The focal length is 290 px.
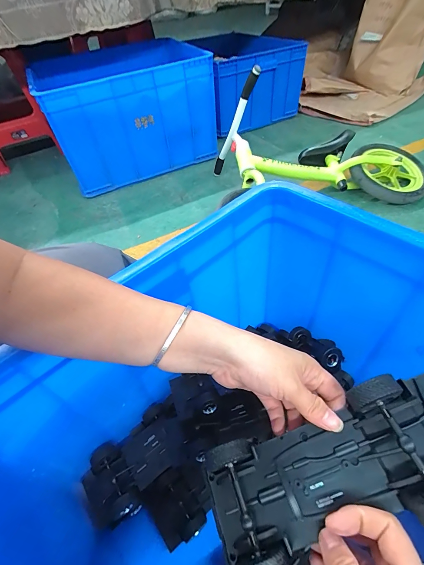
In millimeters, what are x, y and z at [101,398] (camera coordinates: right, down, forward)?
(-157, 164, 404)

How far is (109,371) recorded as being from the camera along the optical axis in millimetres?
384

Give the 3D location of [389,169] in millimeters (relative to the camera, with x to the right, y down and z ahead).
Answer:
(579, -372, 936)

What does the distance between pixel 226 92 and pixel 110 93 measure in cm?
53.3

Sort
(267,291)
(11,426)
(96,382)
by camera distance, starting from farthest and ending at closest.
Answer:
(267,291) > (96,382) > (11,426)

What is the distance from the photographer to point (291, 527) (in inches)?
8.13

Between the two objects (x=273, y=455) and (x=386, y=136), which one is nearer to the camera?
(x=273, y=455)

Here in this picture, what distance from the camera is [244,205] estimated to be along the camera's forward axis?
381 millimetres

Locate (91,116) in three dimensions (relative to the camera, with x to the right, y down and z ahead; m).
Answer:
(-0.372, -0.516, 0.886)

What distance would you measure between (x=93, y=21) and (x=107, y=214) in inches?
23.24

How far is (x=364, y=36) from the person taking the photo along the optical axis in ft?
4.400

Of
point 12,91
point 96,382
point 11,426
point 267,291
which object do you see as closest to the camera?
point 11,426

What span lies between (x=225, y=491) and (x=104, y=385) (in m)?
0.231

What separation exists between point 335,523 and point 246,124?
150.4 cm

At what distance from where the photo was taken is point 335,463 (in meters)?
0.215

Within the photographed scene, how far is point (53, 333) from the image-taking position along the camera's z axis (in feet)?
0.730

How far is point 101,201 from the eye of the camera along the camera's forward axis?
3.565 ft

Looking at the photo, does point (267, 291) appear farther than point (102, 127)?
No

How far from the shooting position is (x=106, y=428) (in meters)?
0.446

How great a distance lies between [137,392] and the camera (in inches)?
17.88

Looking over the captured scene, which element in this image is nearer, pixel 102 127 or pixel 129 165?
pixel 102 127

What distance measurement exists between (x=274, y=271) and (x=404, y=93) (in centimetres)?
158.6

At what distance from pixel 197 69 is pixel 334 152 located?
1.741 feet
